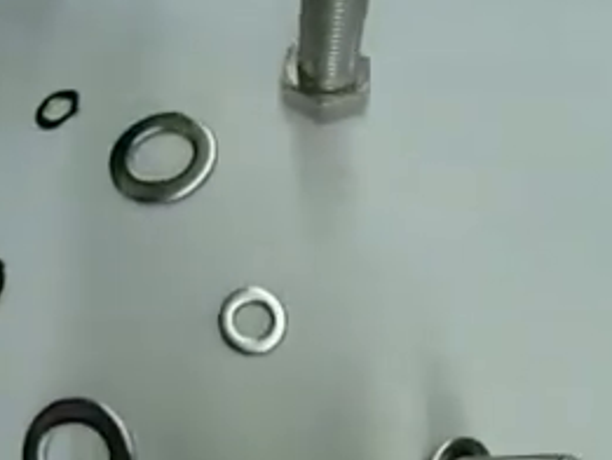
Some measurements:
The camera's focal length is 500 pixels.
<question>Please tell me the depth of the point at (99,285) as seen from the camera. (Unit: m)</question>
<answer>0.141 m.</answer>
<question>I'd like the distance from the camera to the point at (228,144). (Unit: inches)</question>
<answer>The point at (228,144) sits about 6.5 in away.</answer>
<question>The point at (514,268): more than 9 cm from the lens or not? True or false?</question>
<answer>True.</answer>
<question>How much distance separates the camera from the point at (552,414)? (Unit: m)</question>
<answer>About 0.131 m from the camera.</answer>
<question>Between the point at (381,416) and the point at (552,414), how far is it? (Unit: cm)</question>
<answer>About 5.5 cm apart.</answer>
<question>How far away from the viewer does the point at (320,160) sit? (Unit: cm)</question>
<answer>Somewhere near 16.3 cm.</answer>
